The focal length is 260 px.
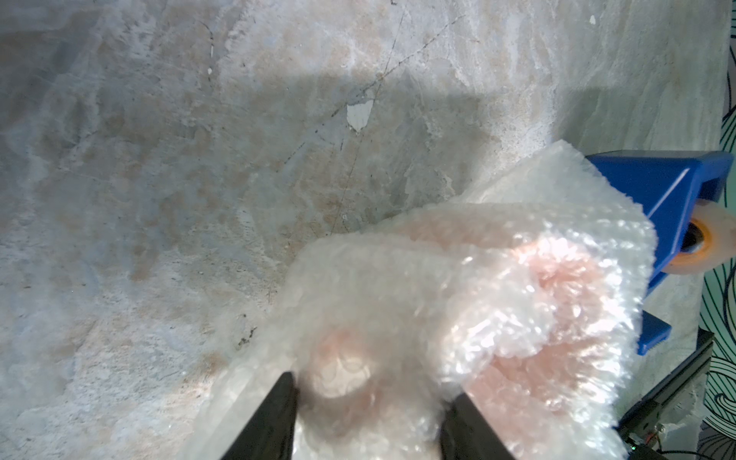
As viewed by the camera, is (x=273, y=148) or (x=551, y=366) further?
(x=273, y=148)

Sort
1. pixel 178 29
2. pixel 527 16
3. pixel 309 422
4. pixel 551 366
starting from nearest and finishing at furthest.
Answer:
pixel 309 422
pixel 551 366
pixel 178 29
pixel 527 16

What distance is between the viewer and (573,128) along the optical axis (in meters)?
0.236

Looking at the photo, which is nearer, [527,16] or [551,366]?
[551,366]

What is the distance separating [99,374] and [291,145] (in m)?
0.143

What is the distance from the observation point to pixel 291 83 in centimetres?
14.0

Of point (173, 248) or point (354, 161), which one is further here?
point (354, 161)

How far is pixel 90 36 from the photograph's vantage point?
4.28 inches

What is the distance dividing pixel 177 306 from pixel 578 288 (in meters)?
0.178

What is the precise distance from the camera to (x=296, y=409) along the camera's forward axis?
0.079 m

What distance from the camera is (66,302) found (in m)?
0.117

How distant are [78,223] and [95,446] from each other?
0.105 metres

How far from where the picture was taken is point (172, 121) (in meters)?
0.123

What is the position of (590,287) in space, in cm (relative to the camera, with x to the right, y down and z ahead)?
(7.8, 1.7, 8.8)

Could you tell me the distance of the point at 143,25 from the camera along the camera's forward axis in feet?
0.376

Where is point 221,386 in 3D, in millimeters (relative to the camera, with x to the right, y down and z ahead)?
(-81, 81, 146)

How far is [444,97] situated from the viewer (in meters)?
0.179

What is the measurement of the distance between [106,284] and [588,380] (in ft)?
0.688

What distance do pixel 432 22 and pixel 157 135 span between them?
17.2cm

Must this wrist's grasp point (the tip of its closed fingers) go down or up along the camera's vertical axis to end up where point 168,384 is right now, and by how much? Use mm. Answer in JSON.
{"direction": "down", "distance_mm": 25}

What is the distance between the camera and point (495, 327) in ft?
0.248

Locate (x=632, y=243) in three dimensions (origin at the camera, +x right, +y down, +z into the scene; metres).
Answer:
(0.095, 0.003, 0.091)

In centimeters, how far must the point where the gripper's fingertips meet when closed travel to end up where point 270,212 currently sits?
9.5

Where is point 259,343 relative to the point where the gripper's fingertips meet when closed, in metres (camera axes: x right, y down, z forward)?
(-0.058, 0.007, 0.048)

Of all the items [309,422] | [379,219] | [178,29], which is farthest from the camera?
[379,219]

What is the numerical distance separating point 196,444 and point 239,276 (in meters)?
0.088

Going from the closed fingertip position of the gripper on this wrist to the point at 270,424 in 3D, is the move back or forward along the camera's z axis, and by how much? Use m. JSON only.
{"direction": "back", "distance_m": 0.025}
